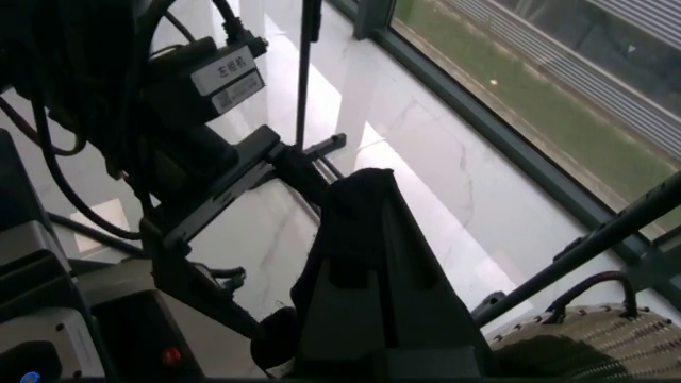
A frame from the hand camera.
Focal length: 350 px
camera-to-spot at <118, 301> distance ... 521 mm.
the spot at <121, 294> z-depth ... 524 mm.
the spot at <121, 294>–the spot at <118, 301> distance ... 11 mm.
